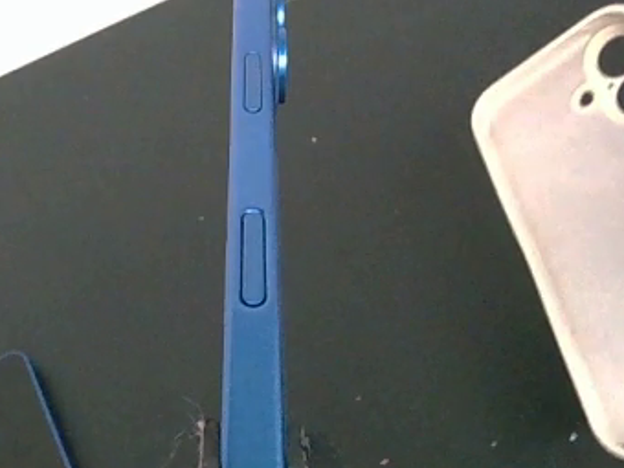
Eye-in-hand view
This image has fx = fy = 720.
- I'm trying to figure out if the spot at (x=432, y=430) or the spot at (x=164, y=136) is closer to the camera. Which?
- the spot at (x=432, y=430)
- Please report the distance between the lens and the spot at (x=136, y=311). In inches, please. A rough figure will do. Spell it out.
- sixteen inches
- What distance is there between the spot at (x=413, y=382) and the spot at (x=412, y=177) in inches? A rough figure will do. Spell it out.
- five inches
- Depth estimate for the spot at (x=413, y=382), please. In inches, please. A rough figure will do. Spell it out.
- thirteen inches
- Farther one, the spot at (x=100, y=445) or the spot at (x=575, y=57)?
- the spot at (x=100, y=445)
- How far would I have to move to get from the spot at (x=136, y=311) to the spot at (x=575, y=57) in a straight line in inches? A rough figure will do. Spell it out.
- ten inches
